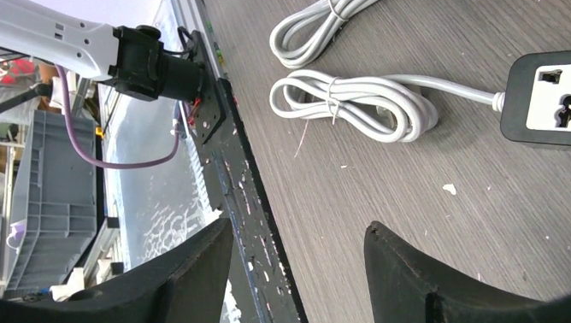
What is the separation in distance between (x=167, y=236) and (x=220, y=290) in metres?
0.553

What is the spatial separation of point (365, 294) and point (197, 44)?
0.476 metres

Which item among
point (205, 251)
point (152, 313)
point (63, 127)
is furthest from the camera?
point (63, 127)

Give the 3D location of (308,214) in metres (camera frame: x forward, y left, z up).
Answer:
(0.373, -0.023, -0.055)

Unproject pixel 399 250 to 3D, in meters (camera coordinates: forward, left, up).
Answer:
(0.103, -0.033, -0.026)

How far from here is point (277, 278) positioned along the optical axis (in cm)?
39.9

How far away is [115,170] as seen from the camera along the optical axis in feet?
3.103

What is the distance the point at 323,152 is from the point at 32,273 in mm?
1192

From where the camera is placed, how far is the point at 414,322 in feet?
0.263

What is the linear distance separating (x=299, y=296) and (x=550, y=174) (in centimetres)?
25.6

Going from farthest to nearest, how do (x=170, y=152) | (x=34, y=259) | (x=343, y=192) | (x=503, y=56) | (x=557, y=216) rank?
1. (x=34, y=259)
2. (x=170, y=152)
3. (x=343, y=192)
4. (x=503, y=56)
5. (x=557, y=216)

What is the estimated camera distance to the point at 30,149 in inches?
42.43

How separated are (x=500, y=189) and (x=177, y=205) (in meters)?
0.507

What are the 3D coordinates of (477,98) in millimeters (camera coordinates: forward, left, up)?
(232, -123, 40)

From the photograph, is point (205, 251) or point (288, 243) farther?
point (288, 243)

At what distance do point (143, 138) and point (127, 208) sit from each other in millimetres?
164

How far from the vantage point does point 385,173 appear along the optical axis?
305mm

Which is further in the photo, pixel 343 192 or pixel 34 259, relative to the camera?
pixel 34 259

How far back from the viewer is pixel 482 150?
24.3 centimetres

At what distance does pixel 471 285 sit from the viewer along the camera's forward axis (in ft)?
0.254

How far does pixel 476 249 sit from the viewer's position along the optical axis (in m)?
0.238

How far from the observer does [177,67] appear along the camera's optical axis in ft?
1.785

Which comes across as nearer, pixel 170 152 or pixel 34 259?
pixel 170 152
